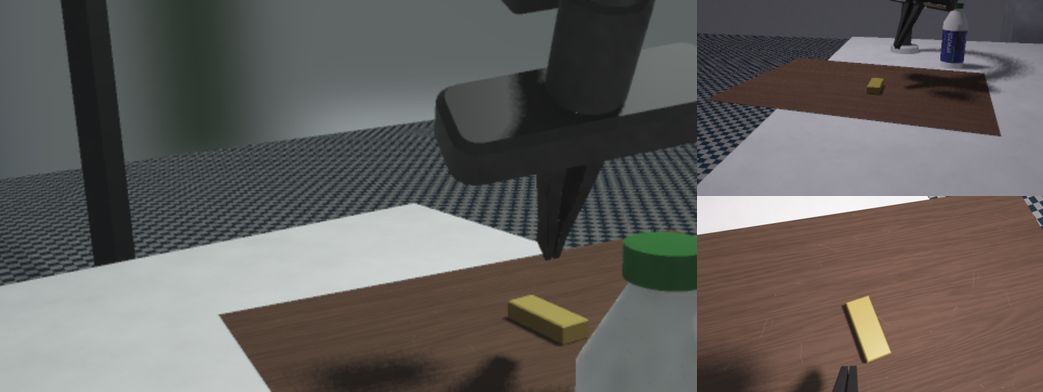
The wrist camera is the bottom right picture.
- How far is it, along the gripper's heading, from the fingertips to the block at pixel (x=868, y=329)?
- That'd be 8.2 centimeters.
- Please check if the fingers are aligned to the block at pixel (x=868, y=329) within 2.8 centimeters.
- Yep
